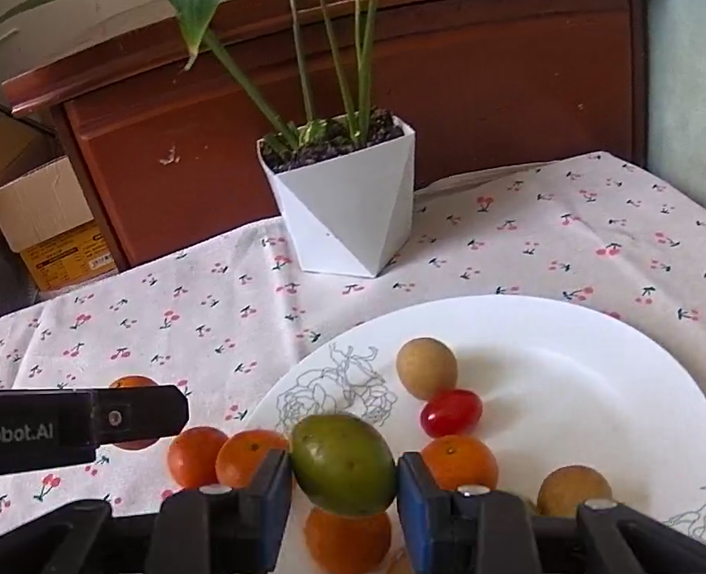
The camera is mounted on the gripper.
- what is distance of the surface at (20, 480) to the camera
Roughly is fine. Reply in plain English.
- The picture puts the surface at (20, 480) at a depth of 0.27 meters.
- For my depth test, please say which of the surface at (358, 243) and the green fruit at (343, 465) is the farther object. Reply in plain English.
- Depth comparison of the surface at (358, 243) and the green fruit at (343, 465): the farther is the surface at (358, 243).
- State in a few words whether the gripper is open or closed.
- Closed around an object
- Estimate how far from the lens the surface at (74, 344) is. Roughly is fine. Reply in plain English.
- The estimated depth of the surface at (74, 344) from the camera is 0.38 meters.
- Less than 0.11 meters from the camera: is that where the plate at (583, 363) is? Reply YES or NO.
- NO.
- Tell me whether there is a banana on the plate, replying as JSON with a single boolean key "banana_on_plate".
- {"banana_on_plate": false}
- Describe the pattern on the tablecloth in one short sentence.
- The tablecloth has small red cherries with dark green leaves printed on a pale background.
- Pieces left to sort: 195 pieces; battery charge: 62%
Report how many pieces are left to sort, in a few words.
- 195 pieces
